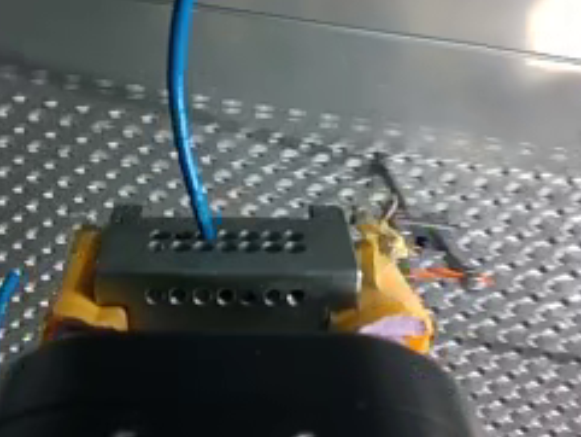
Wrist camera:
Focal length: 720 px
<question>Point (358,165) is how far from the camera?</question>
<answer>45.8 centimeters</answer>
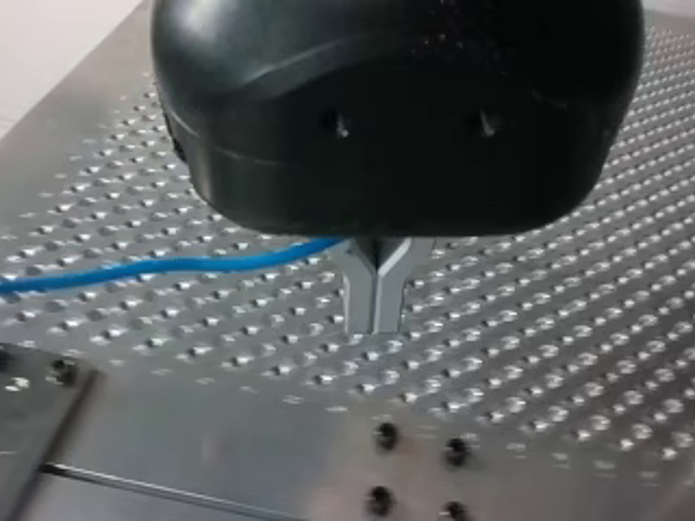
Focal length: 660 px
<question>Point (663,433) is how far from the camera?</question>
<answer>31.4 centimeters</answer>
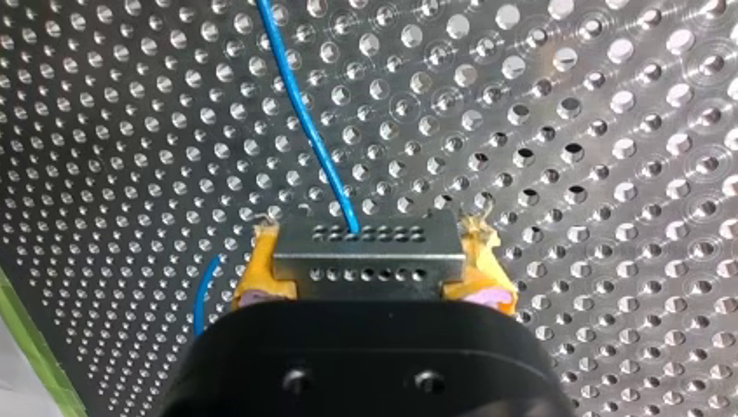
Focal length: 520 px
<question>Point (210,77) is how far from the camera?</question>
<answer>27.1 centimeters</answer>
